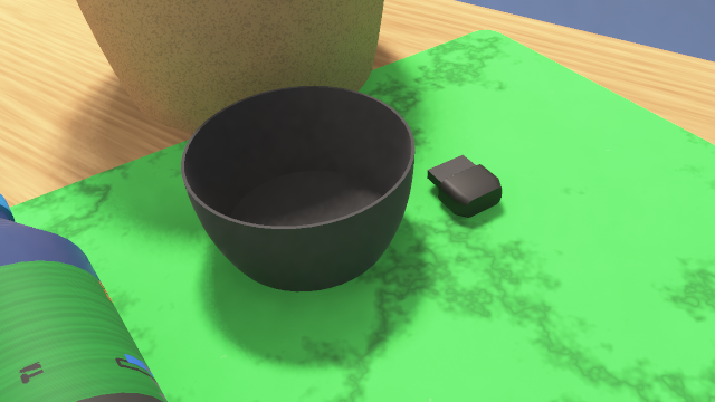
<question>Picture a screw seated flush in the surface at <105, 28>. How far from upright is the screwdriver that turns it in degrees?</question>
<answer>84°</answer>
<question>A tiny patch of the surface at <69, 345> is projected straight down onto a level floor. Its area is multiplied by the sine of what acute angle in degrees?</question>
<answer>61°</answer>
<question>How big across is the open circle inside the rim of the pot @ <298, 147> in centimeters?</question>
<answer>10.2 cm</answer>
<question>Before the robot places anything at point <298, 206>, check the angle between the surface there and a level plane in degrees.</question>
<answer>0°</answer>
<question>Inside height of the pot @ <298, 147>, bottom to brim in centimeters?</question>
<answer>4.8 cm</answer>
